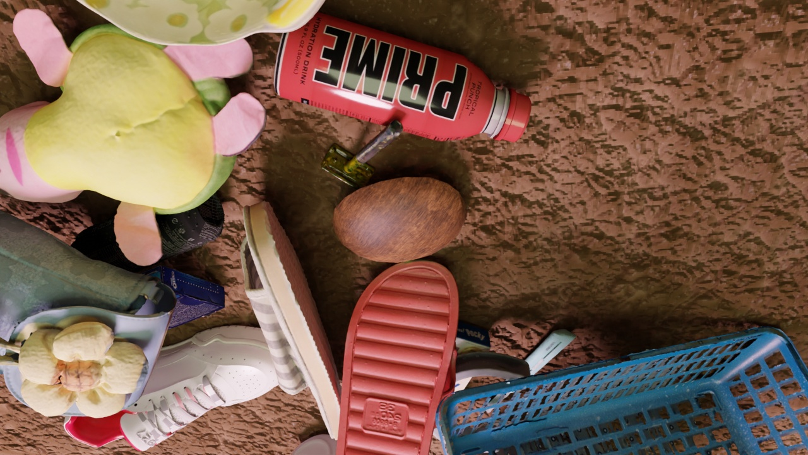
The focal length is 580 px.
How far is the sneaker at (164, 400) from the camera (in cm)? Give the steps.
Opposite edges: (70, 435), (267, 343)
Physical span across the view ≈ 21.9 cm
Apparent span = √((267 − 70)² + (435 − 343)²) = 217 px
Depth = focal length × physical span / apparent span = 580 × 21.9 / 217 = 58.5 cm
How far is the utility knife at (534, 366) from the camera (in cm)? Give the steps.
Opposite edges: (488, 402), (568, 330)
Physical span across the view ≈ 11.2 cm
Apparent span = √((568 − 488)² + (402 − 330)²) = 108 px
Depth = focal length × physical span / apparent span = 580 × 11.2 / 108 = 60.1 cm
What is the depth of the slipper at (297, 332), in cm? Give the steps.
Opposite edges: (248, 206), (330, 436)
Physical span across the view ≈ 22.3 cm
Apparent span = √((330 − 248)² + (436 − 206)²) = 244 px
Depth = focal length × physical span / apparent span = 580 × 22.3 / 244 = 53.0 cm
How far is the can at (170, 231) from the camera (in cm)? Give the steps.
Opposite edges: (71, 246), (223, 211)
Physical span across the view ≈ 13.4 cm
Apparent span = √((223 − 71)² + (246 − 211)²) = 156 px
Depth = focal length × physical span / apparent span = 580 × 13.4 / 156 = 49.8 cm
